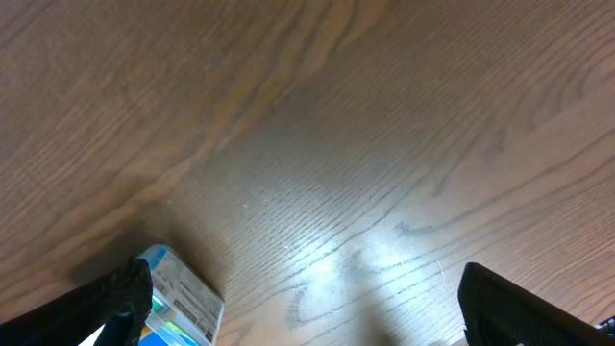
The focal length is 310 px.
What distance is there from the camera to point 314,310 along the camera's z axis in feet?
1.217

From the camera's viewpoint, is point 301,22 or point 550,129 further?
point 550,129

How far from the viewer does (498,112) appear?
302mm

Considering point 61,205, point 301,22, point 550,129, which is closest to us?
point 301,22

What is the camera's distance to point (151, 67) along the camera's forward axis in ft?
0.952

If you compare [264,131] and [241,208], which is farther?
[241,208]

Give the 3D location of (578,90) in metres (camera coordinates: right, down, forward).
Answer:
(0.263, -0.077, 0.295)

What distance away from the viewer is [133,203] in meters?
0.330

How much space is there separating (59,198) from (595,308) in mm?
623

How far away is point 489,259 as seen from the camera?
34.9cm

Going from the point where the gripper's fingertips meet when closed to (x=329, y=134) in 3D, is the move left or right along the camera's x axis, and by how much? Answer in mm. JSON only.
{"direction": "right", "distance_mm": 24}

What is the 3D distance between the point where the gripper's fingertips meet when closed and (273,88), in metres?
0.232

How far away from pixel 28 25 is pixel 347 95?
297 millimetres

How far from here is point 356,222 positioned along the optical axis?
13.25 inches

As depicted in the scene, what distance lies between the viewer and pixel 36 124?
30.6 cm

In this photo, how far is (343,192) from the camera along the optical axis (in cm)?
32.6

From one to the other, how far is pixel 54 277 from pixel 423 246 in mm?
422

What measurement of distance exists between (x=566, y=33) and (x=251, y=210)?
0.343 meters

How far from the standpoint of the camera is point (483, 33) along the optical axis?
11.04 inches

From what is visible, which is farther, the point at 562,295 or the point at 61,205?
the point at 562,295

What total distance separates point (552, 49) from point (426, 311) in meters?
0.305

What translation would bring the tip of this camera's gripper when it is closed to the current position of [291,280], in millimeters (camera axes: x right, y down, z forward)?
(-15, 90, 263)

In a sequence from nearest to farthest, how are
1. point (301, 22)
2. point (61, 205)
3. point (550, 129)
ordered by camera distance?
point (301, 22)
point (550, 129)
point (61, 205)

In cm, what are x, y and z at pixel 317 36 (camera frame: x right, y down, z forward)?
(1.2, -12.3, 28.2)

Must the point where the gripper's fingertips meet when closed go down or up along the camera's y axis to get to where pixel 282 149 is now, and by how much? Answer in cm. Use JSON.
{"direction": "up", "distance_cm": 5.7}

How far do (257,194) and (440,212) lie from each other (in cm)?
19.6

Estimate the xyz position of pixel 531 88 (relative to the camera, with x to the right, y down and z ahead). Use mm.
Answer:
(217, -79, 295)
